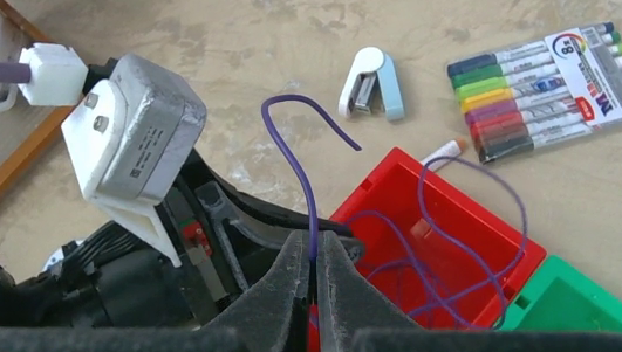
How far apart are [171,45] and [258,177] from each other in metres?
0.200

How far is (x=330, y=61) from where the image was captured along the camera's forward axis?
49.3cm

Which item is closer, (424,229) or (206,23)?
(424,229)

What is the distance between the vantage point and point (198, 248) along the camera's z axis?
0.210 metres

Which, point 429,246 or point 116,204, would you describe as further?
point 429,246

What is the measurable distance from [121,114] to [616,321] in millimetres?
274

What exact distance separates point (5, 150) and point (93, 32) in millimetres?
166

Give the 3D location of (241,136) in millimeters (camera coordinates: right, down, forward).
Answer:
(-65, -37, 482)

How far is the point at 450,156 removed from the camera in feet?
1.368

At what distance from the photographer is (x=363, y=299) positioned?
91 millimetres

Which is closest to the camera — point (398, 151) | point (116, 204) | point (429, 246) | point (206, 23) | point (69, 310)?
point (116, 204)

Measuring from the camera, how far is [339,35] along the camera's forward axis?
503 mm

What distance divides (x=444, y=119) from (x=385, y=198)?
0.117 meters

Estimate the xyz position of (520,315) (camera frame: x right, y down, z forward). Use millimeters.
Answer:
(120, 80, 286)

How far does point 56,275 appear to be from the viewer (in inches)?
8.74

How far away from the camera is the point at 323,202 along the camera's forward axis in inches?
17.08

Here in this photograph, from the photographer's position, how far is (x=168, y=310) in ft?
0.733

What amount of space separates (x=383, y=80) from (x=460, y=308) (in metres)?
0.199

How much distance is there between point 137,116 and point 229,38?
0.390 meters

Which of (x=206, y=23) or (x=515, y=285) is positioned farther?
(x=206, y=23)

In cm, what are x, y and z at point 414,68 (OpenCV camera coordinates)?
(9.4, -9.8, 46.5)

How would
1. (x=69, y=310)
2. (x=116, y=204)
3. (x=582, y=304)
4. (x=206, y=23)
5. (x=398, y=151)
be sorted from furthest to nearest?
(x=206, y=23) → (x=398, y=151) → (x=582, y=304) → (x=69, y=310) → (x=116, y=204)

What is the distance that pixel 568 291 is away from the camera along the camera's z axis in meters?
0.290
